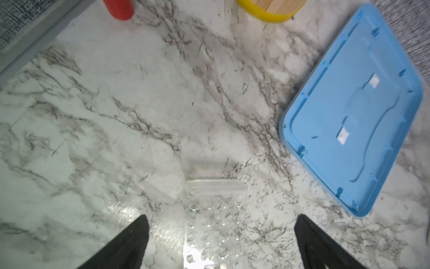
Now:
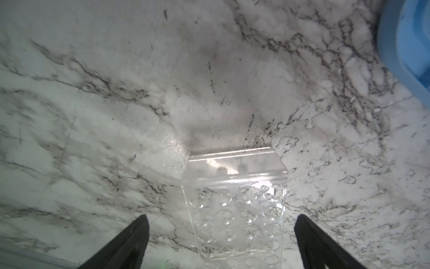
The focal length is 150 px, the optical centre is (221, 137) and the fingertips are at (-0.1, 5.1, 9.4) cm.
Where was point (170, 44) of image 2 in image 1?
[191, 116]
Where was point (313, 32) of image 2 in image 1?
[255, 125]
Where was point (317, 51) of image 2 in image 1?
[257, 133]
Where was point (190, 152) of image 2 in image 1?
[187, 177]
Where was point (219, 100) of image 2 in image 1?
[211, 147]
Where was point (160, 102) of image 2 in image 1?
[177, 142]
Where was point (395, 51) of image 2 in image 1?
[285, 138]
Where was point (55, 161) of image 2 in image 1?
[75, 173]
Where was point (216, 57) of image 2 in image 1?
[213, 126]
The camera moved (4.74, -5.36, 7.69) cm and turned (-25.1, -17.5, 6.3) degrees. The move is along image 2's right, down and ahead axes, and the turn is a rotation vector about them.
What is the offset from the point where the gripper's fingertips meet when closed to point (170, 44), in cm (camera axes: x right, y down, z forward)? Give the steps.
Match in image 1: (191, 116)
Lens distortion: small
With the camera's turn undone = (191, 116) rotated by (25.1, 17.5, -6.3) degrees = (230, 42)
Disparity in x = 230 - 170 = 60 px
Pixels from centre = 230 - 221 = 9 px
Depth = (focal length * move right - pixels from centre * move ahead) / disparity = (150 * 4.74 - 9 * 7.69) / 60 = (711 - 69.21) / 60 = 641.79 / 60 = 10.7 cm
Right of the camera: about -3.7 cm
Down from the camera: about -6.3 cm
From the fingertips = (right, down, depth) - fingertips = (-3.7, -6.3, 10.7) - (-0.1, 5.1, 9.4) = (-3.6, -11.4, 1.3) cm
Between the fingers? no
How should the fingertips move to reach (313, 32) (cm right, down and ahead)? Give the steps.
Match in image 1: (255, 125)
Lens distortion: small
With the camera's turn undone = (255, 125) rotated by (25.1, 17.5, -6.3) degrees = (314, 35)
Disparity in y = 35 - 32 = 3 px, too small to triangulate
Depth: about 10.3 cm
Right of the camera: about 6.3 cm
Down from the camera: about -6.7 cm
From the fingertips = (right, down, depth) - fingertips = (6.3, -6.7, 10.3) - (-0.1, 5.1, 9.4) = (6.4, -11.8, 0.9) cm
Between the fingers? no
